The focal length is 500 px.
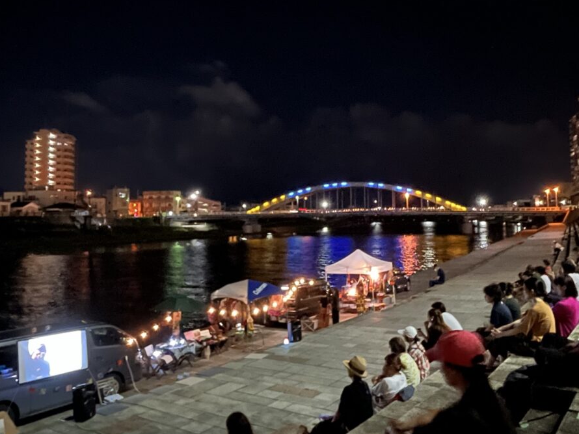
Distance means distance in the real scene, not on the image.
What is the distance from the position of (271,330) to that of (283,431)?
9679mm

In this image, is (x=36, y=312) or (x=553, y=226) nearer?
(x=36, y=312)

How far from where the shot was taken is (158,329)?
1930 centimetres

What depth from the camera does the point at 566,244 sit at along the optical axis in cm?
3181

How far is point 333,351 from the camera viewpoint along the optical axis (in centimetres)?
1208

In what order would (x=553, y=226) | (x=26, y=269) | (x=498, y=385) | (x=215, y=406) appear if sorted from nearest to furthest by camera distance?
1. (x=498, y=385)
2. (x=215, y=406)
3. (x=26, y=269)
4. (x=553, y=226)

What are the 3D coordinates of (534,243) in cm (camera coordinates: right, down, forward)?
(2177, 232, 4386)

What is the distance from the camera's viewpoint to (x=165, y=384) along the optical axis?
1124 centimetres

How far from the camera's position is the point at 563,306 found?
7403 mm

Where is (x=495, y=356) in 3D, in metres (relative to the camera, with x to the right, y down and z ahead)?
(3.21, 2.17, 7.84)

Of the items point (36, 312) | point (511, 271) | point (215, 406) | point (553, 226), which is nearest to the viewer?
point (215, 406)

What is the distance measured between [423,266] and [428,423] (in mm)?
50079

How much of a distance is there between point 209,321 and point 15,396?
9.81 metres

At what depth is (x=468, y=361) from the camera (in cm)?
263

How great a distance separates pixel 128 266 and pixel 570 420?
55792 millimetres

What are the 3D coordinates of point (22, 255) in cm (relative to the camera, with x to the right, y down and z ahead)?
(-3526, 500, 6809)

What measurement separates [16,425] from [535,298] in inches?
388

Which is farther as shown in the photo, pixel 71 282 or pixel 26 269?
pixel 26 269

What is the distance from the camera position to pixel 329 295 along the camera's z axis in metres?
19.3

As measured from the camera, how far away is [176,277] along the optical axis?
46696 mm

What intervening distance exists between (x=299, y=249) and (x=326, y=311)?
60175 mm

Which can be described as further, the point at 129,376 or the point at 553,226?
the point at 553,226

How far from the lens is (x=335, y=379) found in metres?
9.98
